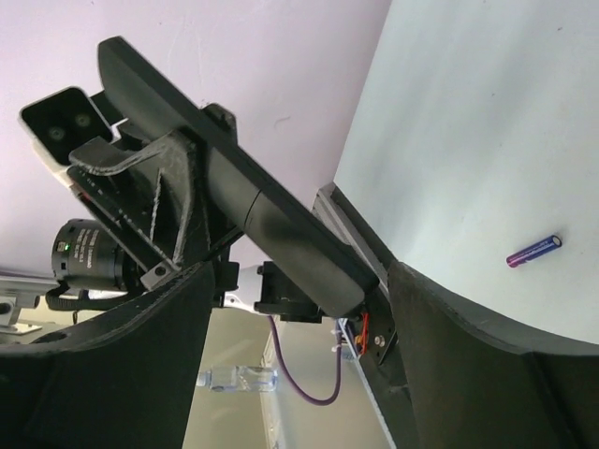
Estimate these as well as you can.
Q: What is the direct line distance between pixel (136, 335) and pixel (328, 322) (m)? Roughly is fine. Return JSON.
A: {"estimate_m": 0.58}
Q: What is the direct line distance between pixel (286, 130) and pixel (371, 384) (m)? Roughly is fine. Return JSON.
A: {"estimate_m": 0.47}
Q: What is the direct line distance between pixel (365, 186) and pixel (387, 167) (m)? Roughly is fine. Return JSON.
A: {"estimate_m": 0.06}
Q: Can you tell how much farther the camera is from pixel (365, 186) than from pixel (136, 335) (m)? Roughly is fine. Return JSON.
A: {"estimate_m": 0.51}
